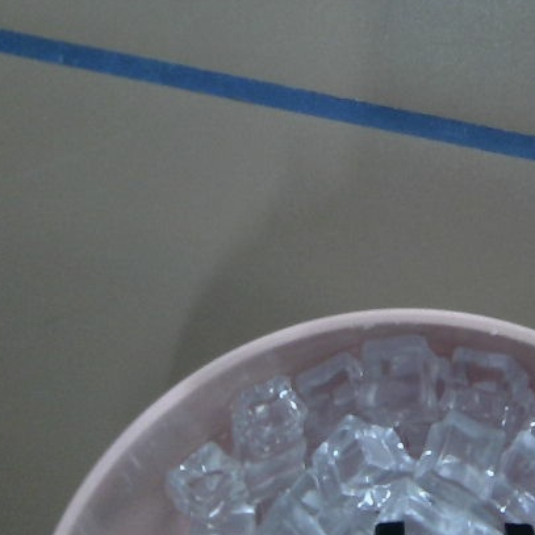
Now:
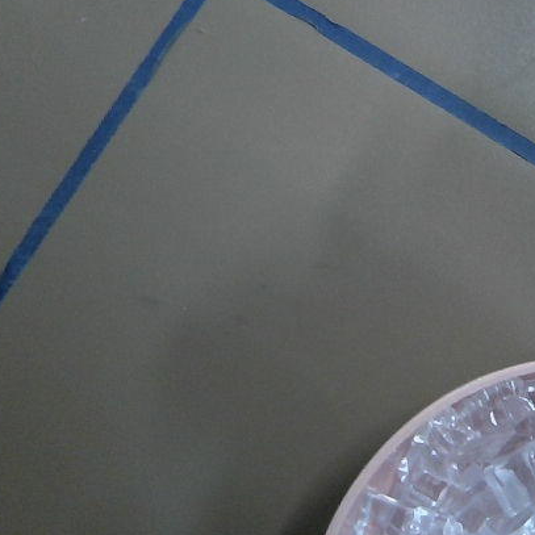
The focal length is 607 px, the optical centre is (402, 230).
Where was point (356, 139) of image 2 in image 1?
[36, 153]
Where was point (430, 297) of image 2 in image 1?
[190, 308]
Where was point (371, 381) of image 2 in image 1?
hidden
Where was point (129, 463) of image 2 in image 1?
out of view
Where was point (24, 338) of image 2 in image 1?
out of view
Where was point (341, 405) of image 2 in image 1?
hidden
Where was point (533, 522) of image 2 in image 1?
out of view
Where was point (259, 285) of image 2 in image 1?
out of view
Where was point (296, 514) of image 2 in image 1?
out of view
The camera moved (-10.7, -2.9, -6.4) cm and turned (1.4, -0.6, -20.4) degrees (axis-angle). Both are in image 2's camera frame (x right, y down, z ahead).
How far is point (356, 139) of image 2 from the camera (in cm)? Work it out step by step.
Match in image 1: (36, 153)
Lens distortion: small
With the camera's turn undone = (36, 153) rotated by (-1.4, 0.6, 20.4) degrees = (93, 48)
Parallax in x = 93 - 356 = -263 px
Pixels from centre = 93 - 402 = -309 px
Depth = (focal length · move right - pixels from centre · move ahead) / parallax = (607 · (-10.7) - (-309) · (-6.4)) / (-263) = (-6494.9 - 1977.6) / (-263) = -8472.5 / (-263) = 32.2 cm
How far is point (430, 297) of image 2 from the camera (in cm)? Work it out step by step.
Match in image 1: (190, 308)
Lens distortion: small
With the camera's turn undone = (190, 308) rotated by (-1.4, 0.6, 20.4) degrees = (180, 245)
Parallax in x = 180 - 430 = -250 px
Pixels from centre = 180 - 402 = -222 px
Depth = (focal length · move right - pixels from centre · move ahead) / parallax = (607 · (-10.7) - (-222) · (-6.4)) / (-250) = (-6494.9 - 1420.8) / (-250) = -7915.7 / (-250) = 31.7 cm
